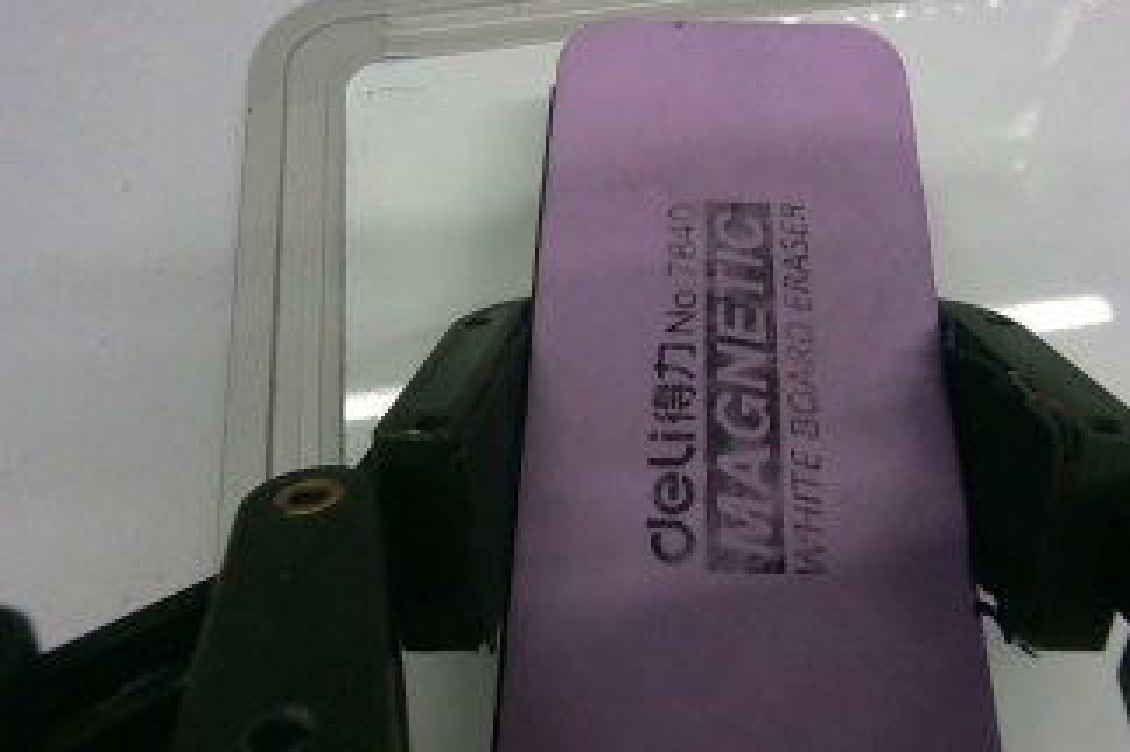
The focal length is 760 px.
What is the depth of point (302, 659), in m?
0.048
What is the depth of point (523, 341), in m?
0.085
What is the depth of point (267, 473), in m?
0.112
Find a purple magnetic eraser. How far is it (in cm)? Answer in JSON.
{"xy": [743, 620], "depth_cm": 7.5}
